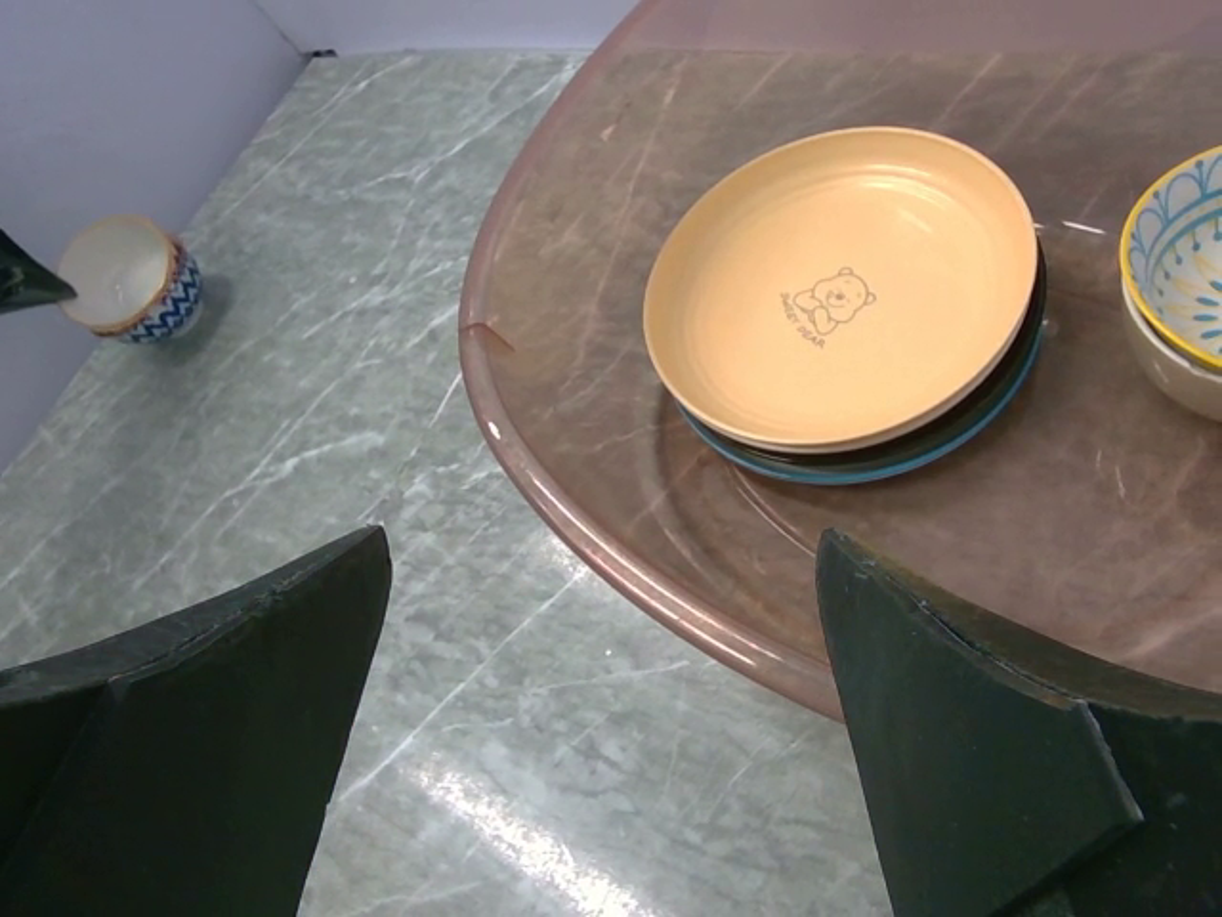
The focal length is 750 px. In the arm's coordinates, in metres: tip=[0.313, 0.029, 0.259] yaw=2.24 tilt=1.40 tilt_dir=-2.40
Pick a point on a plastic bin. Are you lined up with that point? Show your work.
Plastic bin: pixel (573, 514)
Spot straight below the gripper: (729, 656)
Offset right in the picture ≈ -0.052 m
Offset up in the picture ≈ 0.054 m
Picture right, in the arm's axes = (cos(yaw), sin(yaw)) = (cos(2.24), sin(2.24)) = (-0.620, 0.784)
Picture up, in the arm's axes = (-sin(yaw), cos(yaw)) = (-0.784, -0.620)
Move = offset right × picture right + offset up × picture up = -0.052 × (-0.620, 0.784) + 0.054 × (-0.784, -0.620) = (-0.010, -0.074) m
Goal = tip + move = (0.313, 0.029) + (-0.010, -0.074) = (0.303, -0.045) m
Distance to move = √((-0.010)² + (-0.074)²) = 0.075 m
Lined up (within 0.02 m)? 0.075 ≥ 0.02, so no
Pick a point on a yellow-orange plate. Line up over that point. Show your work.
Yellow-orange plate: pixel (841, 287)
Spot straight below the gripper: (729, 656)
Offset right in the picture ≈ 0.045 m
Offset up in the picture ≈ 0.222 m
Picture right, in the arm's axes = (cos(yaw), sin(yaw)) = (cos(2.24), sin(2.24)) = (-0.620, 0.784)
Picture up, in the arm's axes = (-sin(yaw), cos(yaw)) = (-0.784, -0.620)
Move = offset right × picture right + offset up × picture up = 0.045 × (-0.620, 0.784) + 0.222 × (-0.784, -0.620) = (-0.202, -0.102) m
Goal = tip + move = (0.313, 0.029) + (-0.202, -0.102) = (0.111, -0.073) m
Distance to move = √((-0.202)² + (-0.102)²) = 0.226 m
Lined up before moving (within 0.02 m)? 0.226 ≥ 0.02, so no
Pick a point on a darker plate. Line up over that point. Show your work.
Darker plate: pixel (919, 446)
Spot straight below the gripper: (729, 656)
Offset right in the picture ≈ 0.065 m
Offset up in the picture ≈ 0.123 m
Picture right, in the arm's axes = (cos(yaw), sin(yaw)) = (cos(2.24), sin(2.24)) = (-0.620, 0.784)
Picture up, in the arm's axes = (-sin(yaw), cos(yaw)) = (-0.784, -0.620)
Move = offset right × picture right + offset up × picture up = 0.065 × (-0.620, 0.784) + 0.123 × (-0.784, -0.620) = (-0.137, -0.025) m
Goal = tip + move = (0.313, 0.029) + (-0.137, -0.025) = (0.176, 0.004) m
Distance to move = √((-0.137)² + (-0.025)²) = 0.139 m
Lined up before moving (within 0.02 m)? 0.139 ≥ 0.02, so no
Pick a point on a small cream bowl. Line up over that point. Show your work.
Small cream bowl: pixel (1173, 268)
Spot straight below the gripper: (729, 656)
Offset right in the picture ≈ 0.186 m
Offset up in the picture ≈ 0.178 m
Picture right, in the arm's axes = (cos(yaw), sin(yaw)) = (cos(2.24), sin(2.24)) = (-0.620, 0.784)
Picture up, in the arm's axes = (-sin(yaw), cos(yaw)) = (-0.784, -0.620)
Move = offset right × picture right + offset up × picture up = 0.186 × (-0.620, 0.784) + 0.178 × (-0.784, -0.620) = (-0.255, 0.035) m
Goal = tip + move = (0.313, 0.029) + (-0.255, 0.035) = (0.058, 0.064) m
Distance to move = √((-0.255)² + 0.035²) = 0.257 m
Lined up before moving (within 0.02 m)? 0.257 ≥ 0.02, so no
